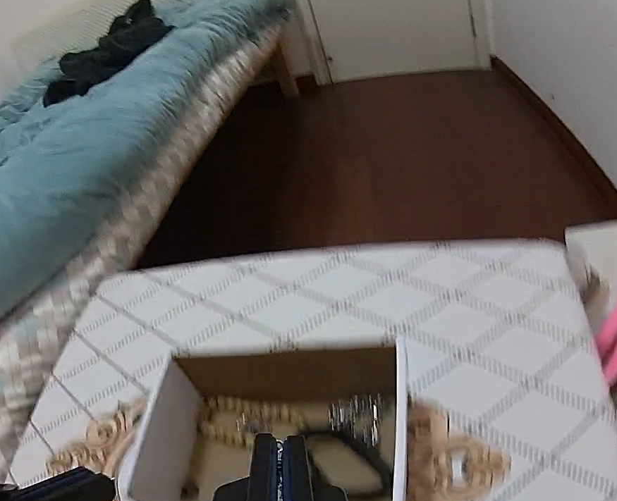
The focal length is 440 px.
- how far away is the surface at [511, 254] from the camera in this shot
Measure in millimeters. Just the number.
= 409
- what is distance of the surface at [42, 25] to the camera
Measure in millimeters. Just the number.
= 1849
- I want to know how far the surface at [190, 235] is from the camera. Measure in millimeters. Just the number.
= 1378
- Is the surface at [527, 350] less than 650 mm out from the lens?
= Yes.
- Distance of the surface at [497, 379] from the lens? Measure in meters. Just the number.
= 0.311
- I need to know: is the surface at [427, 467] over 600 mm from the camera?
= No.
